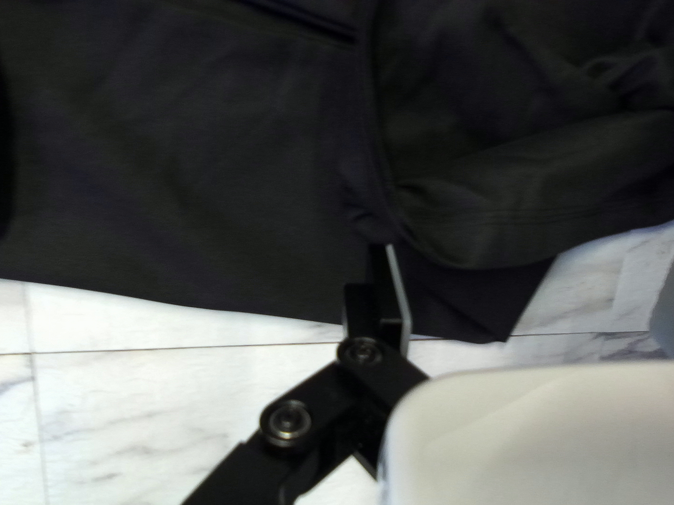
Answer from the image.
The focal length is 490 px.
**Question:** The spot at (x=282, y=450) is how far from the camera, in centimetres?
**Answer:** 9.1 cm.

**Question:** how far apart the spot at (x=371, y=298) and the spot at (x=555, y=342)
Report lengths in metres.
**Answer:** 0.201 m.

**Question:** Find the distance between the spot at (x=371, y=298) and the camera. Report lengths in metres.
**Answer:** 0.129 m.

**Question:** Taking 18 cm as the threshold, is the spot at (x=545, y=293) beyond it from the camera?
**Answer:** Yep.

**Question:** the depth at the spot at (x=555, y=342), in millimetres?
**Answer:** 287 mm.

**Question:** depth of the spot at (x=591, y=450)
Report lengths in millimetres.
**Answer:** 68 mm.

